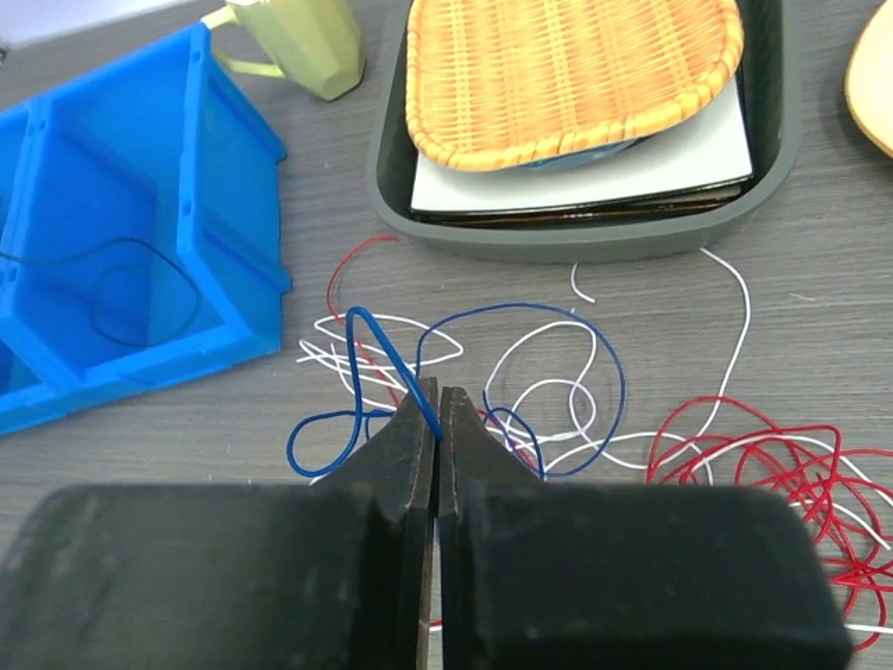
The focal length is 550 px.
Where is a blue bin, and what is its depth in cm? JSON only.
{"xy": [147, 161], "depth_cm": 48.9}
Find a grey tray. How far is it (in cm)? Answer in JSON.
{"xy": [770, 66], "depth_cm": 31.6}
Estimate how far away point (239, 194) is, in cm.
39.3
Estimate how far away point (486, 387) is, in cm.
34.9
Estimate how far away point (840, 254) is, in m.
0.313
